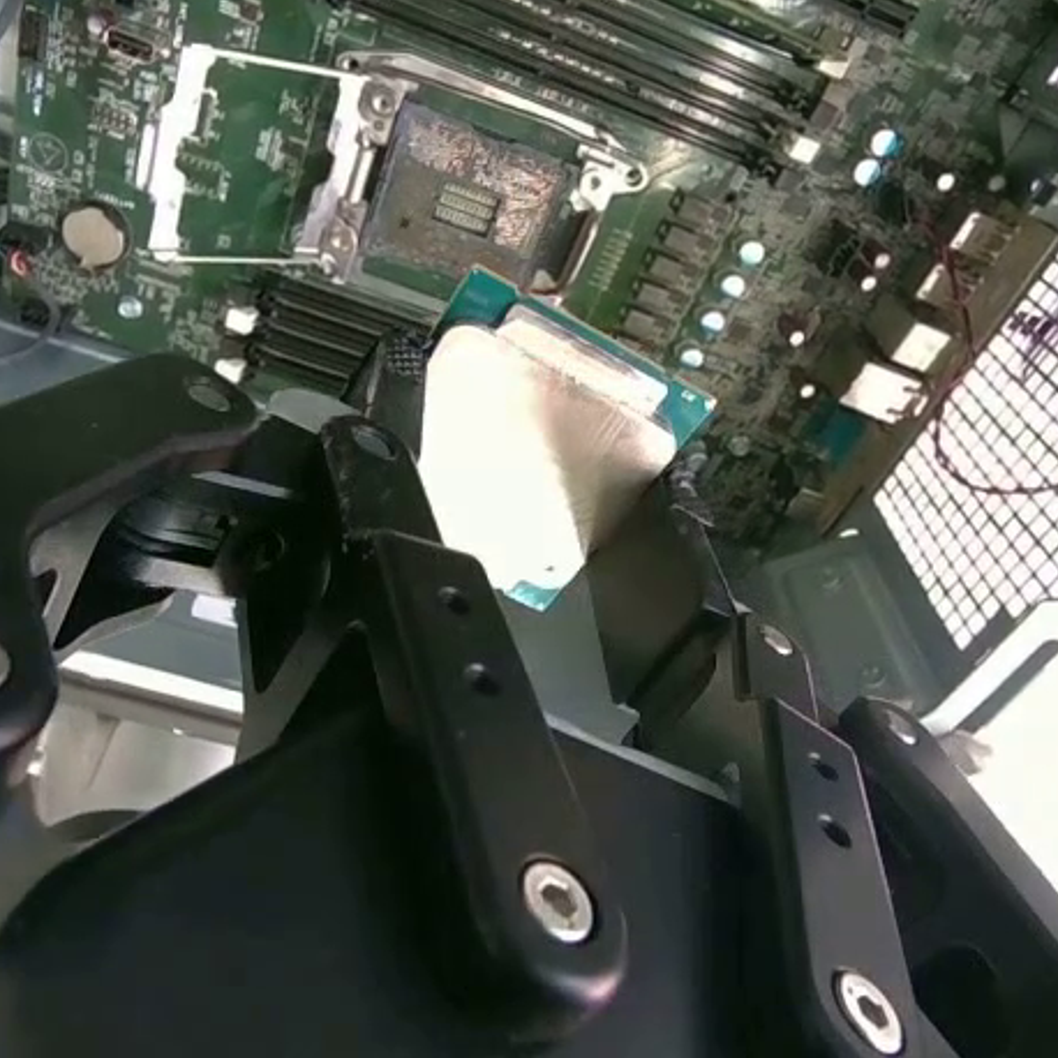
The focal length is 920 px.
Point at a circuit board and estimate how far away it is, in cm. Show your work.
Pixel: (712, 153)
Endpoints: (8, 248), (934, 248)
Span in the image = 934 - 8 = 926 px
True span: about 30.1 cm
Distance = focal length * true span / span in the image = 920 * 30.1 / 926 = 29.9 cm
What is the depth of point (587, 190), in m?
0.288
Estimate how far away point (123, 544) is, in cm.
10.0
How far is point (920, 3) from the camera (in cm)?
26.0
